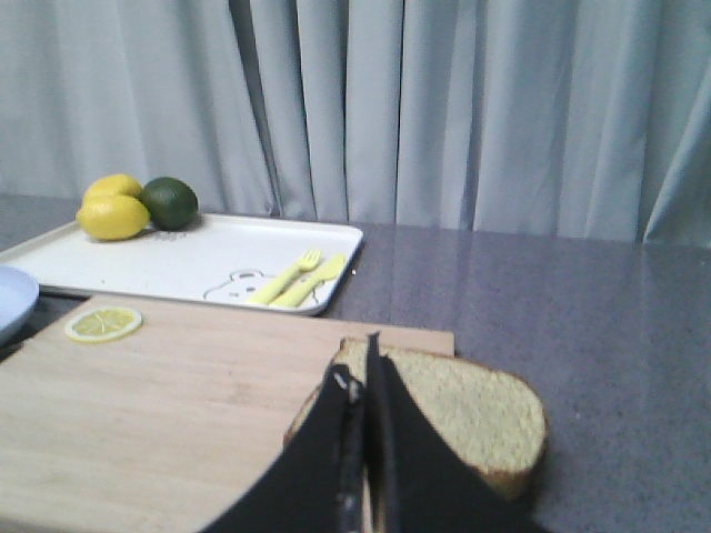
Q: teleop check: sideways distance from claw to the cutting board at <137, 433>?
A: For the cutting board at <137, 433>: 13.3 cm to the left.
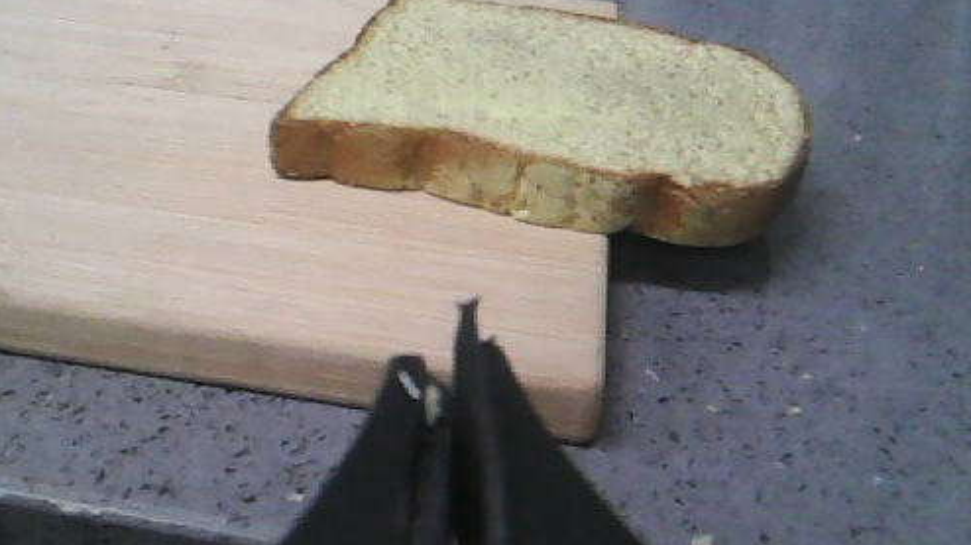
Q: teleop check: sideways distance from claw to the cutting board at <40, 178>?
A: For the cutting board at <40, 178>: 11.0 cm to the left.
